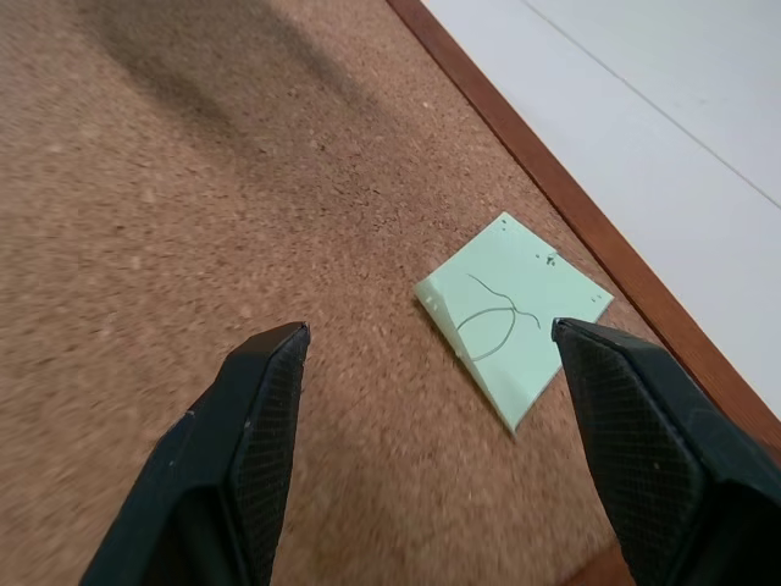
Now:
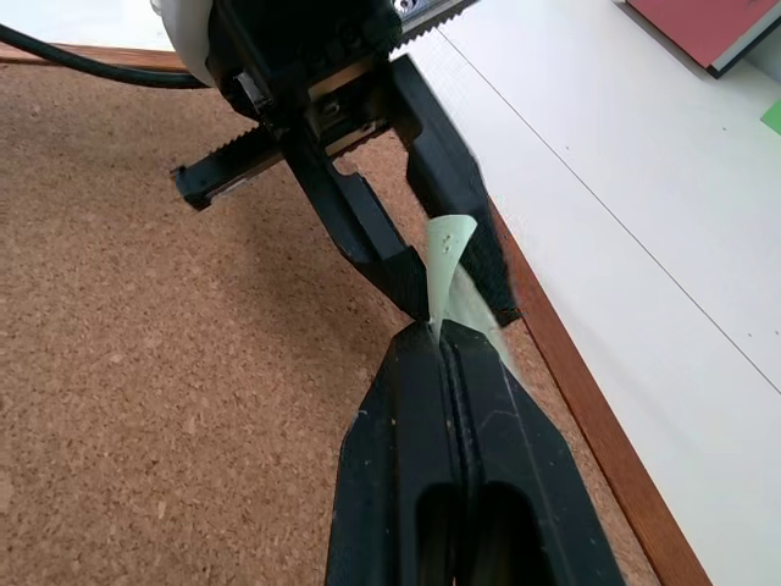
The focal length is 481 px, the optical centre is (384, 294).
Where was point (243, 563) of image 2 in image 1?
[226, 295]
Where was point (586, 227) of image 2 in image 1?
[513, 21]
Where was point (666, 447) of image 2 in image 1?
[607, 186]
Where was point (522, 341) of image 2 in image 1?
[464, 111]
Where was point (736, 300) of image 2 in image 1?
[661, 74]
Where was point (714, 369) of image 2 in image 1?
[645, 127]
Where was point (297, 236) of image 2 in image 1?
[222, 37]
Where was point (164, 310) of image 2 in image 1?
[97, 106]
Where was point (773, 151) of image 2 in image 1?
out of view
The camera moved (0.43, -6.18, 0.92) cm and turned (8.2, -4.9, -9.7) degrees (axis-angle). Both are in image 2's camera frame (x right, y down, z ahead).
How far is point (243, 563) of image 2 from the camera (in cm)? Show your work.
In image 1: (226, 295)
Lens distortion: small
With the camera's turn undone = (226, 295) rotated by (-8.2, 4.9, 9.7) degrees = (266, 340)
Parallax in y = 340 - 563 = -223 px
Pixels from centre = 340 - 294 = 46 px
Depth = (focal length × move down - pixels from centre × move ahead) / parallax = (481 × (-6.18) - 46 × 0.92) / (-223) = (-2972.58 - 42.32) / (-223) = -3014.9 / (-223) = 13.5 cm
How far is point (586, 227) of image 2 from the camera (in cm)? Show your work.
In image 1: (513, 21)
Lens distortion: small
With the camera's turn undone = (513, 21) rotated by (-8.2, 4.9, 9.7) degrees = (586, 126)
Parallax in y = 126 - 227 = -101 px
Pixels from centre = 126 - 294 = -168 px
Depth = (focal length × move down - pixels from centre × move ahead) / parallax = (481 × (-6.18) - (-168) × 0.92) / (-101) = (-2972.58 - (-154.56)) / (-101) = -2818.02 / (-101) = 27.9 cm
